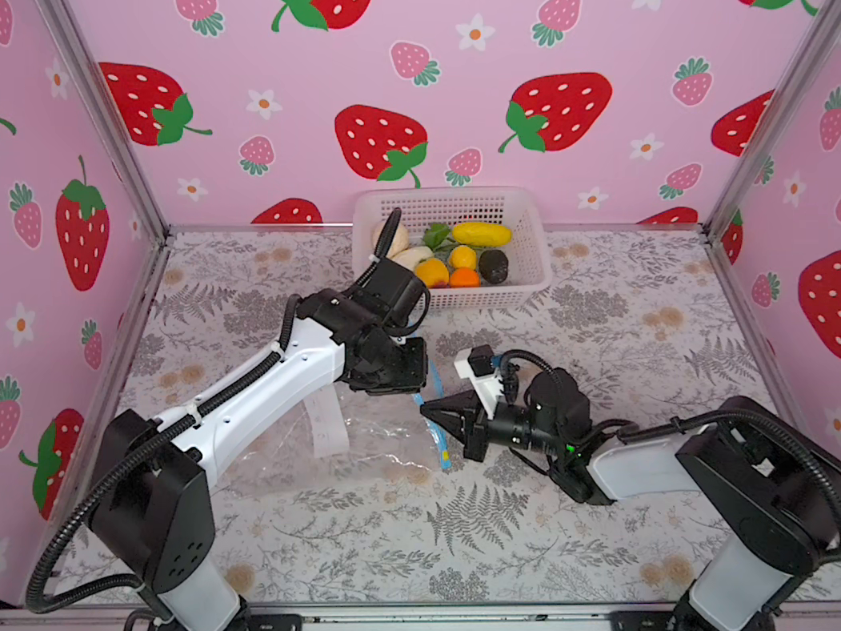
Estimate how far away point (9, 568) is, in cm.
80.1
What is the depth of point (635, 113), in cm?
107.6
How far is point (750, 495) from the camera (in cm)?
47.8
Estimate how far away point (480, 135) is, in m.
1.11
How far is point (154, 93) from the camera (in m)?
1.03
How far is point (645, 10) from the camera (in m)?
0.93
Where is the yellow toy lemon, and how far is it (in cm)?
(462, 258), 113.3 cm
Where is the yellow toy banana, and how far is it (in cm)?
(474, 234), 116.8 cm
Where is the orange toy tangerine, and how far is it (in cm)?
(462, 276), 111.0 cm
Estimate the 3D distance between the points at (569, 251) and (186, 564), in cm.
94.6
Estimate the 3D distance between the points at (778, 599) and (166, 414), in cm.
60.4
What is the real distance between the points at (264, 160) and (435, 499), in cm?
71.2
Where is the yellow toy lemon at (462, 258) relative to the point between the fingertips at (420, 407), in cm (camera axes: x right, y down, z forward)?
8.9, -22.7, 30.0
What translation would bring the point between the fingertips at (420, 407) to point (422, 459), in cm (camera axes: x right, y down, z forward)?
0.2, 7.5, 0.7
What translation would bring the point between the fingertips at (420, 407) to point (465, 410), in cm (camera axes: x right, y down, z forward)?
5.9, -0.8, -5.3
